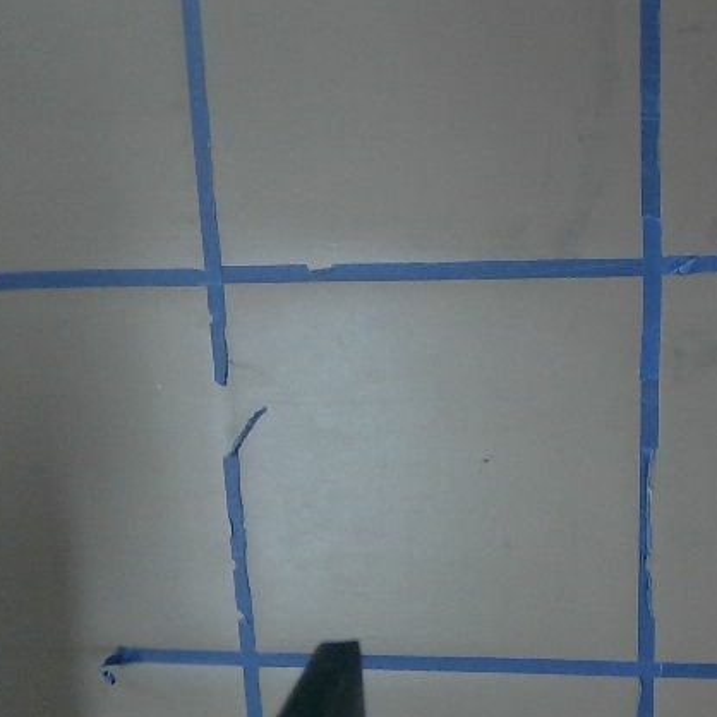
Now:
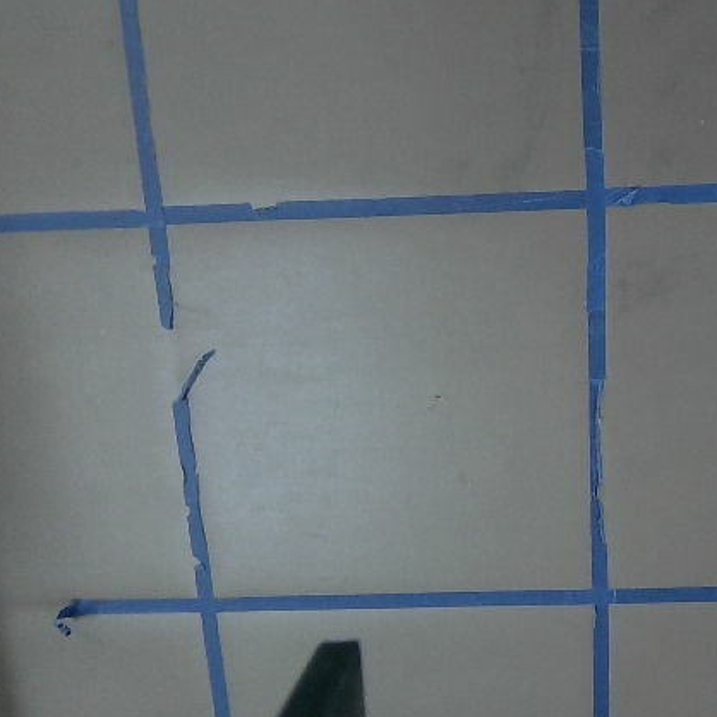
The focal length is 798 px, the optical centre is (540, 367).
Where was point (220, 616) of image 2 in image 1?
[261, 671]
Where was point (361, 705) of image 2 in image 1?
on the gripper
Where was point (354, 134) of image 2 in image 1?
[411, 199]
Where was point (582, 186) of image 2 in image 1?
[639, 254]
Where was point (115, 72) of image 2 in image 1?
[180, 135]
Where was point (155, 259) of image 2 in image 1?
[212, 318]
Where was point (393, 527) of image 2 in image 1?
[437, 590]
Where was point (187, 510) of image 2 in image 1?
[234, 564]
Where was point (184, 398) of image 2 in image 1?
[235, 454]
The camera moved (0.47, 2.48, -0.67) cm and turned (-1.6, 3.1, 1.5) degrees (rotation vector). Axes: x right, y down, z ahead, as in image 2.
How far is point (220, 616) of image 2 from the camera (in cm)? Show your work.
Same point in image 1: (261, 671)
Lens distortion: small
Corrected for the turn = (261, 671) rotated by (1.6, -3.1, -1.5) degrees = (223, 659)
Shift in y = 659 − 616 = 43 px
Pixels from centre = 659 − 367 = 292 px
Depth = (focal length × move down − pixels from centre × move ahead) ÷ shift = (798 × 2.48 − 292 × (-0.67)) ÷ 43 = (1979.04 − (-195.64)) ÷ 43 = 2174.68 ÷ 43 = 50.6 cm
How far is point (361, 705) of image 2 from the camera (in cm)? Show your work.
Same point in image 1: it moves with the camera, so can't triangulate
Depth ≈ 14.7 cm
